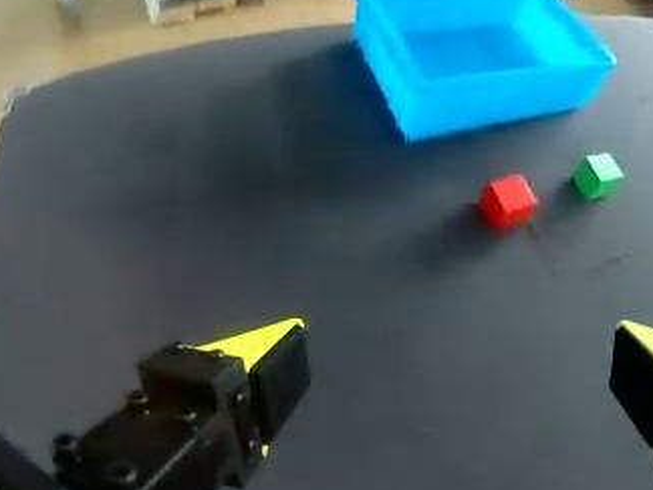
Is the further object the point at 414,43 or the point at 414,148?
the point at 414,43

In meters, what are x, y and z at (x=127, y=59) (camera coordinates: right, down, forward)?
(-0.236, -0.185, 0.407)

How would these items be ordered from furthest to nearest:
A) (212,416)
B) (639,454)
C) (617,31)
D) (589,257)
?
(617,31), (589,257), (639,454), (212,416)

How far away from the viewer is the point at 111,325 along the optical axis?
0.274 meters

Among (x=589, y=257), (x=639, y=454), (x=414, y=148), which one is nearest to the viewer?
(x=639, y=454)

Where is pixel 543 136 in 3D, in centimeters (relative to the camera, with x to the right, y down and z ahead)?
(20.2, -10.1, 35.3)

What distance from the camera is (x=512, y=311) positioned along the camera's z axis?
276mm

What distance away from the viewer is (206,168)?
0.338 meters

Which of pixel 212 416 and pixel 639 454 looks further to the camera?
pixel 639 454

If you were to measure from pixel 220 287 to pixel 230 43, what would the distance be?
26.9 cm

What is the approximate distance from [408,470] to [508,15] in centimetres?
48.7

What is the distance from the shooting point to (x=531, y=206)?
291 millimetres

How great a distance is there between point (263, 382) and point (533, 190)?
0.307 meters

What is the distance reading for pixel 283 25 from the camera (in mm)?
1540

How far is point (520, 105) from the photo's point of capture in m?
0.339

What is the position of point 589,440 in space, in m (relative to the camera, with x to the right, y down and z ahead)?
(0.165, 0.145, 0.230)

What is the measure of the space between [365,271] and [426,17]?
0.292 meters

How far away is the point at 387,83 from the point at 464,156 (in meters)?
0.093

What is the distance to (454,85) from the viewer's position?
0.292 m

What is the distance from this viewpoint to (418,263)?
298 millimetres

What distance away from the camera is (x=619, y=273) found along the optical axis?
0.936 feet

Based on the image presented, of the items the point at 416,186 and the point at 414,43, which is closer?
the point at 416,186

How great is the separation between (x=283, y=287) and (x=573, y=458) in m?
0.228
